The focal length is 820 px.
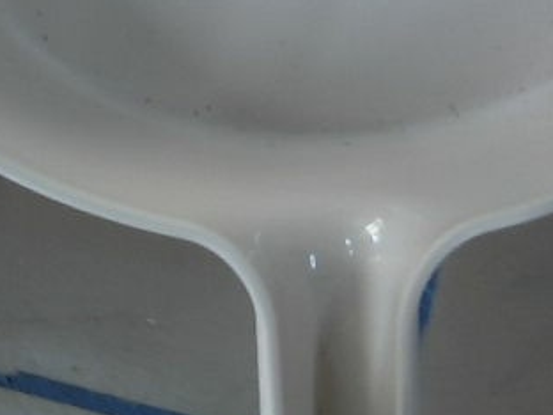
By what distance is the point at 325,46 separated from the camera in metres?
0.21

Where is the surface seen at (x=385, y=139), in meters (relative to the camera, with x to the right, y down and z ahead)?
(0.026, -0.016, 0.198)

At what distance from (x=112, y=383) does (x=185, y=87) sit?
19.3 centimetres

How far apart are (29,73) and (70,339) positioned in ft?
0.64

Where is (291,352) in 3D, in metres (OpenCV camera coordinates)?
(0.003, 0.027, 0.152)

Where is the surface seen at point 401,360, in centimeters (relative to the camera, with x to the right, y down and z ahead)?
(2.3, 2.8, 14.9)

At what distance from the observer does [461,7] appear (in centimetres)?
21.0

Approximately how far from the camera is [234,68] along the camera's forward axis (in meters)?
0.21

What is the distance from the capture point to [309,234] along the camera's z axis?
0.532 feet

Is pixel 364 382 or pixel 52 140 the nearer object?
pixel 364 382

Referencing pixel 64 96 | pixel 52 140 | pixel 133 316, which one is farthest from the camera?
pixel 133 316

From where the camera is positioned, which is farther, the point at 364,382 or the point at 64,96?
the point at 64,96

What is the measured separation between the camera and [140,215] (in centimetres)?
15.7

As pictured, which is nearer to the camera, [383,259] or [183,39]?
[383,259]

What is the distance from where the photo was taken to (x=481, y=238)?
325mm

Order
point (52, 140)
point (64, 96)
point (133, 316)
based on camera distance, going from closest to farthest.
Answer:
point (52, 140)
point (64, 96)
point (133, 316)

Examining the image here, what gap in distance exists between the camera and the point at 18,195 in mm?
363

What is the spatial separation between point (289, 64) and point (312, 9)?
0.02m

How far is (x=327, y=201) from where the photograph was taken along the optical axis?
168 mm

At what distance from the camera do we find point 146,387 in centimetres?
36.2

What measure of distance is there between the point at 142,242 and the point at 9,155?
19.8cm

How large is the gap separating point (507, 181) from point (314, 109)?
0.06 meters

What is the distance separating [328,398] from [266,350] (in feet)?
0.05
